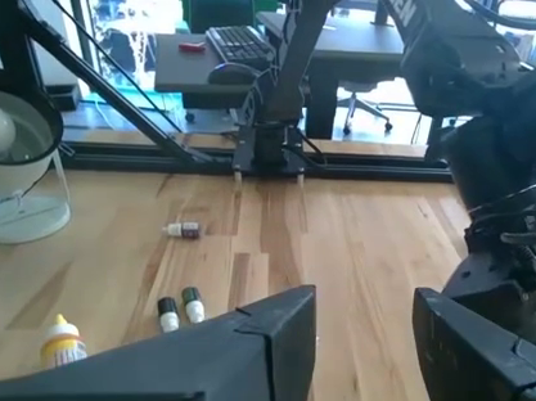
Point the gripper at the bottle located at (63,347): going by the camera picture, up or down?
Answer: down
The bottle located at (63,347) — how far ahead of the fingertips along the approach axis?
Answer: 20 cm
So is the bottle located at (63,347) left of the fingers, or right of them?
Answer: left
